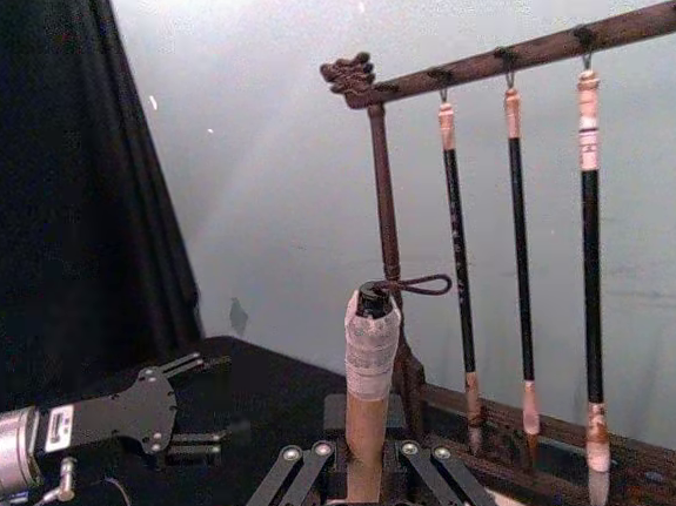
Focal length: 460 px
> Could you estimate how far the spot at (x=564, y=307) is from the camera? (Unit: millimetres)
400 mm
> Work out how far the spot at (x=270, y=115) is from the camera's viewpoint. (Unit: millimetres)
628 mm
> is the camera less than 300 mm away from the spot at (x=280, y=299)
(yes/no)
No
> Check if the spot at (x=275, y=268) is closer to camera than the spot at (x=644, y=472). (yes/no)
No
